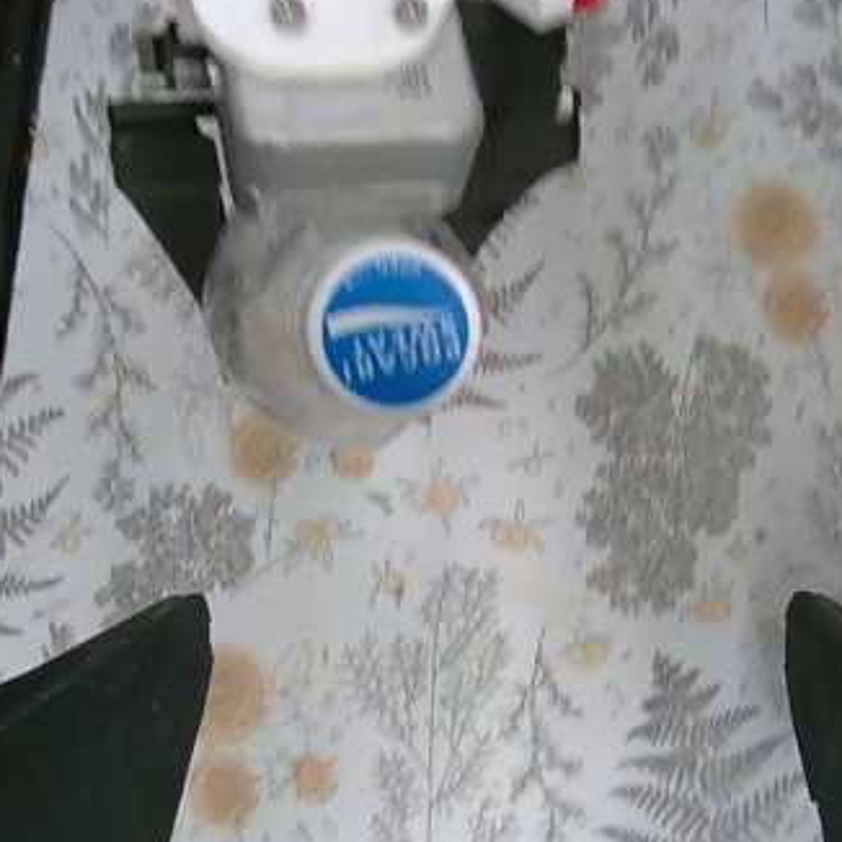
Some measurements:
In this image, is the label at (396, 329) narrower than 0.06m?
yes

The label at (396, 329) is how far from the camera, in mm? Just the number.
164

